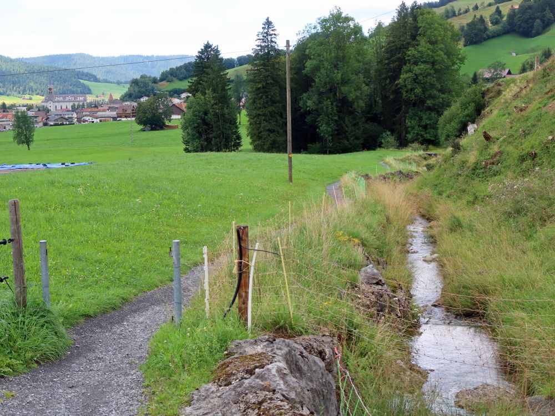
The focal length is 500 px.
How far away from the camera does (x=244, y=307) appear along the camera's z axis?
683 centimetres

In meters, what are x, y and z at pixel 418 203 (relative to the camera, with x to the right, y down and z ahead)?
(6.43, -0.22, 22.86)

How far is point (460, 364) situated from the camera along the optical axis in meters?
8.40

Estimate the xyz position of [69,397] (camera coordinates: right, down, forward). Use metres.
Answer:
(-2.39, 2.18, 5.75)

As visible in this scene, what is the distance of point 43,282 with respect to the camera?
742 cm

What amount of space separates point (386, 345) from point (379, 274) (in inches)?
115

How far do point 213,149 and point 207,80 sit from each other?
30.8 ft

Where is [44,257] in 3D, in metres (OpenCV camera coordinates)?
(-3.38, 0.71, 7.24)

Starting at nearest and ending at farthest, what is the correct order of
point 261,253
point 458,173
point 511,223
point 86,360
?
point 86,360
point 261,253
point 511,223
point 458,173

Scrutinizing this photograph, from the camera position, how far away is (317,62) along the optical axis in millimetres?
66562

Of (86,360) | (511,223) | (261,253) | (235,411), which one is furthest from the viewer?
(511,223)

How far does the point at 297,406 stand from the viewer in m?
4.67

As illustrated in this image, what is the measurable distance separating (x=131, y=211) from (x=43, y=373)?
1017cm

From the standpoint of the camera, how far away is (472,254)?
40.9ft

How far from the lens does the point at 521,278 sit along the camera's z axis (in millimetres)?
10125

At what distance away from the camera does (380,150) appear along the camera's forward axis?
2530 inches

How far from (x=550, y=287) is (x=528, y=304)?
1.99ft

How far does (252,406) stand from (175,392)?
4.38 feet

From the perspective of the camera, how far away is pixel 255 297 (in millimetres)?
7629

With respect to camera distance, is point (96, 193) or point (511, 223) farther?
point (96, 193)

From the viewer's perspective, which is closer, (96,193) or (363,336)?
(363,336)

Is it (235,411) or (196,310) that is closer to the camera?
(235,411)

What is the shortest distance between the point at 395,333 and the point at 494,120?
22.1 meters
